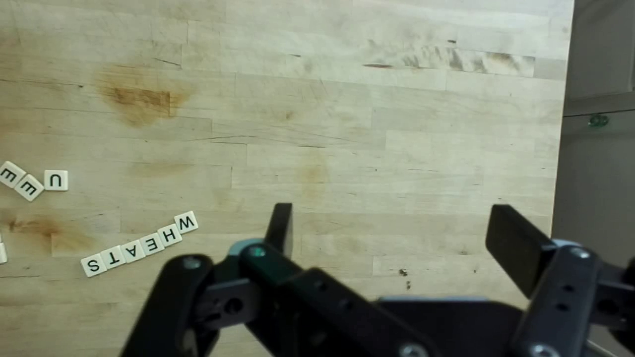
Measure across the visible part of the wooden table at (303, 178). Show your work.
Physical span ≈ 53.3 cm
Endpoints: (69, 178), (555, 178)
Apparent span = 555 - 69 = 486 px
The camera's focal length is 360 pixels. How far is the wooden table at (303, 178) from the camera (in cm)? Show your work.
Distance from the camera = focal length · physical span / apparent span = 360 · 53.3 / 486 = 39.5 cm
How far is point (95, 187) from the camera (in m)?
0.349
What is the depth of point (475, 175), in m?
0.424
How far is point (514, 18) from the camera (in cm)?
41.8
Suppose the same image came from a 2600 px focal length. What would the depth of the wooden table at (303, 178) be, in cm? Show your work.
Distance from the camera = focal length · physical span / apparent span = 2600 · 53.3 / 486 = 285.1 cm
